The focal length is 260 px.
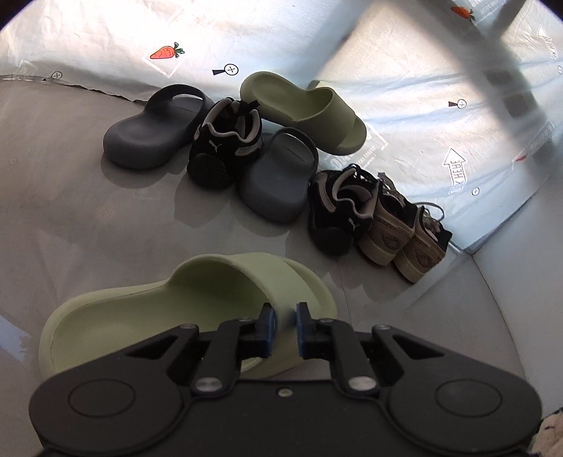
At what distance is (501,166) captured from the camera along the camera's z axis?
0.524 meters

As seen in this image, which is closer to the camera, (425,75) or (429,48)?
(429,48)

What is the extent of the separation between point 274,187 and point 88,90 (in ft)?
1.419

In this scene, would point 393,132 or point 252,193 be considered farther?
point 393,132

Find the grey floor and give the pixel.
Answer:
(52, 196)

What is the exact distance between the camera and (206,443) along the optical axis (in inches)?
1.53

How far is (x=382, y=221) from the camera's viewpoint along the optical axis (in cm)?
37.2

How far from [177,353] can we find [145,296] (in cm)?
11.4

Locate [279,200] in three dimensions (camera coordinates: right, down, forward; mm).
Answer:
(-9, -55, 329)

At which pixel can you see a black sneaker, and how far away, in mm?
[225,148], 284 mm

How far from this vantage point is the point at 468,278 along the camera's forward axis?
664 mm

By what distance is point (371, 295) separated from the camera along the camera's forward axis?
347 mm

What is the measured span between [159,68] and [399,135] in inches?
21.11

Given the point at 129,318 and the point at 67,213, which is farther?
the point at 67,213

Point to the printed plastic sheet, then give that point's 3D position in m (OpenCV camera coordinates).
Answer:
(422, 115), at (0.304, -0.288, 0.485)

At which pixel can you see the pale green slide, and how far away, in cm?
(197, 298), 18.0 cm

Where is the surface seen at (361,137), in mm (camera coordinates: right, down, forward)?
(143, -205, 467)

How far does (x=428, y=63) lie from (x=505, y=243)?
2.394ft

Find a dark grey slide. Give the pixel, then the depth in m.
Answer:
(151,137), 0.284 m

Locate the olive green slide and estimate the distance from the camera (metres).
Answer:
(306, 109), 0.430 metres

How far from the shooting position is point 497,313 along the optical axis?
2.109 feet

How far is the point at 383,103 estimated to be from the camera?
474mm

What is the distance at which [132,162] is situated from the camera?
26.5cm
